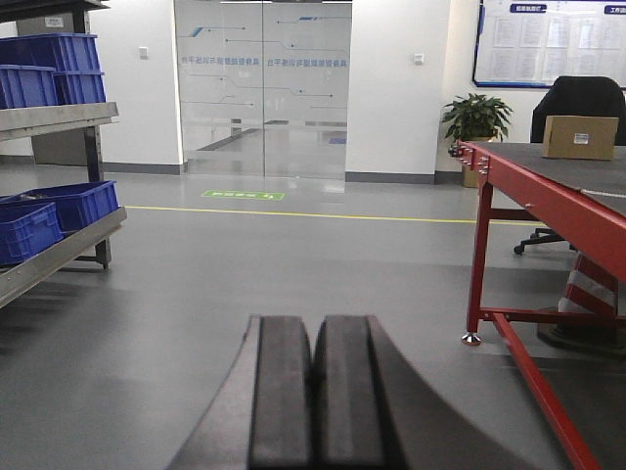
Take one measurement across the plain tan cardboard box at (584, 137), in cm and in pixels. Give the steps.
Physical span ≈ 24.1 cm
Edge pixels: (544, 136), (614, 138)
Apparent span = √((614 − 544)² + (138 − 136)²) = 70 px
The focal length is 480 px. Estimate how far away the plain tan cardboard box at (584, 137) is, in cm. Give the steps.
Depth = focal length × physical span / apparent span = 480 × 24.1 / 70 = 165.3 cm
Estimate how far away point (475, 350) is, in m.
1.893
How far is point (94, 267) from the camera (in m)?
2.649
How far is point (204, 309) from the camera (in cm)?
217.6
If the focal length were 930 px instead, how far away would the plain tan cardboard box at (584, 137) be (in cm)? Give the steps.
Depth = focal length × physical span / apparent span = 930 × 24.1 / 70 = 320.2 cm
